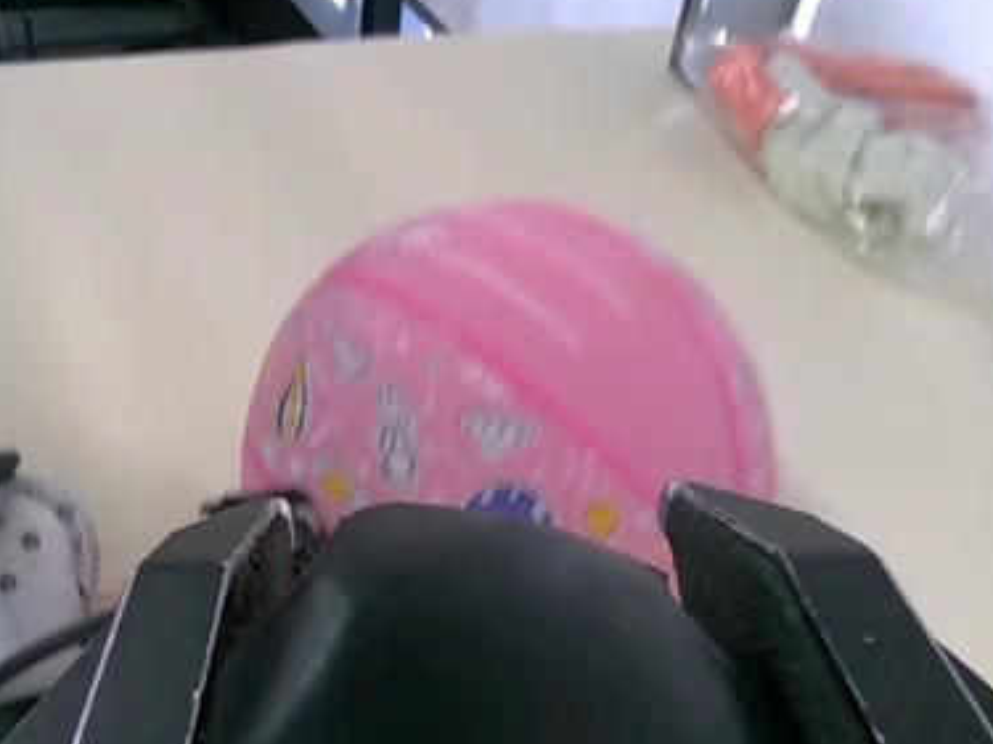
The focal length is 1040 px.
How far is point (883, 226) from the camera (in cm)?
62.8
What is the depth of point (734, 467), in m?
0.30
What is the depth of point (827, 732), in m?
0.06
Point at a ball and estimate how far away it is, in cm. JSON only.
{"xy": [509, 361], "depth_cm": 28.0}
